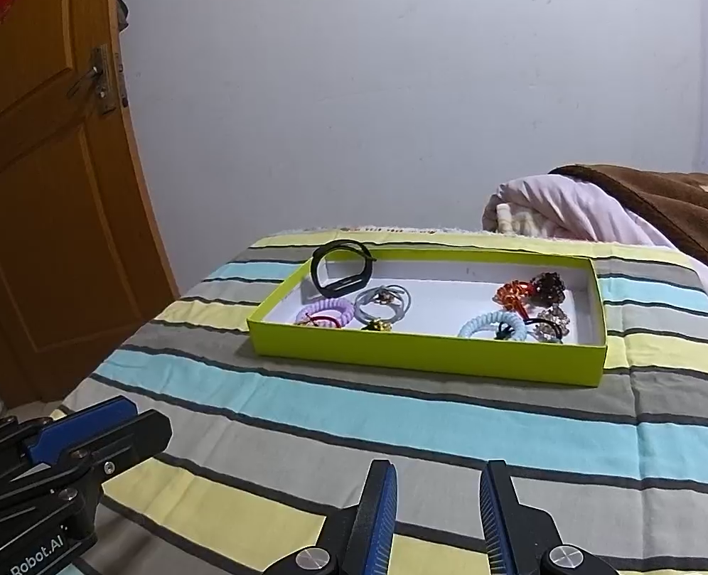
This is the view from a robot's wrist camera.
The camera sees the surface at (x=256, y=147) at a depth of 1.348 metres.
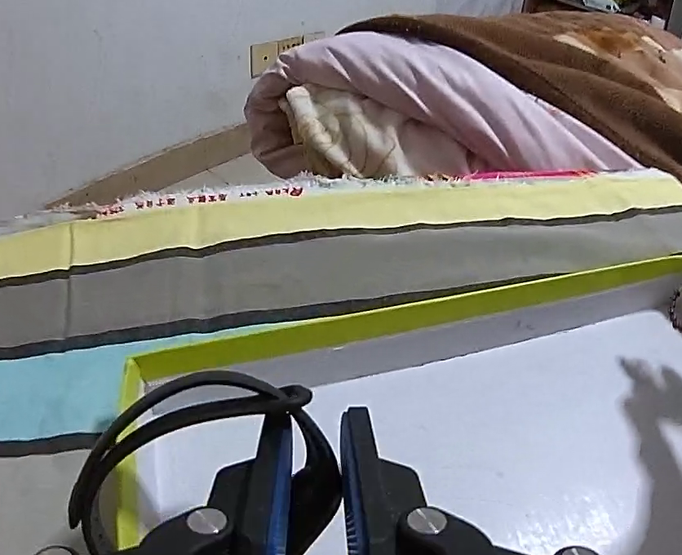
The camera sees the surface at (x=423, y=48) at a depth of 0.527 metres.
